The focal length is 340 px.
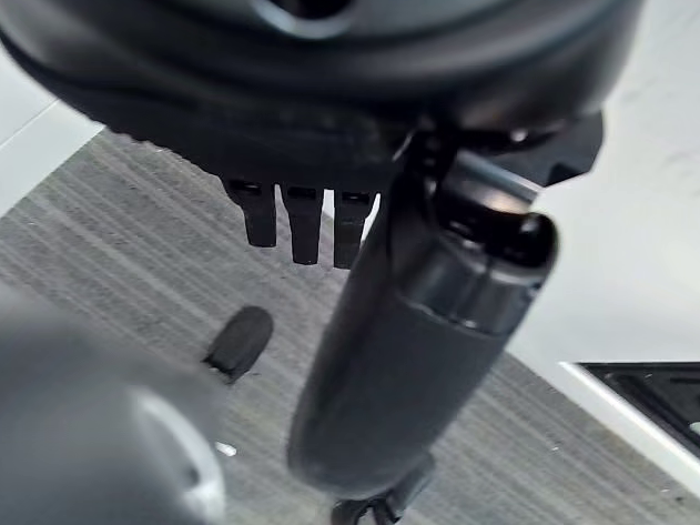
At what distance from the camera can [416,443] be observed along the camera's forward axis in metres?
0.074

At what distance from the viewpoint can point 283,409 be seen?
0.583 m

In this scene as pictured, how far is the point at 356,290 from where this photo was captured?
0.064 meters

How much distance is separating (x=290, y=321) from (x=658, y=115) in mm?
548

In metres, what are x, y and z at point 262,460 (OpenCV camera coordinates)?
(-0.145, 0.326, 0.560)

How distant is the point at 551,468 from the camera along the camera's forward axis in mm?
623

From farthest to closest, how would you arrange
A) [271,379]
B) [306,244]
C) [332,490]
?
[271,379], [306,244], [332,490]

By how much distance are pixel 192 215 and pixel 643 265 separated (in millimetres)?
659

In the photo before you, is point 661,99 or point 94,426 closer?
point 94,426

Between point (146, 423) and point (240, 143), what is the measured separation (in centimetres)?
17.5

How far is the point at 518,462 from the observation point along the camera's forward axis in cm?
61.6

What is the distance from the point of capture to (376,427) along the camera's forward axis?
0.072 metres

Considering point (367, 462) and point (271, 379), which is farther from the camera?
point (271, 379)

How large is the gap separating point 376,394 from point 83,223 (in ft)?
2.340

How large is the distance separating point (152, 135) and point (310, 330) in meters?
0.576

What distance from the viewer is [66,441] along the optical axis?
5.73 inches

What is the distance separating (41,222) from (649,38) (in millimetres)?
799

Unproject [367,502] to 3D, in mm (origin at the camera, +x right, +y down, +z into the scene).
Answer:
(29, 396, 550)

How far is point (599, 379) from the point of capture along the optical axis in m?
0.558

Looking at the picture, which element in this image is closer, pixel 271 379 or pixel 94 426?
pixel 94 426

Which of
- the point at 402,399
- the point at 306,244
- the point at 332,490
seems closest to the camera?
the point at 402,399

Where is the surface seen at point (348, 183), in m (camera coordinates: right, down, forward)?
(0.000, -0.017, 0.072)

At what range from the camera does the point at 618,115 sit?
0.725ft
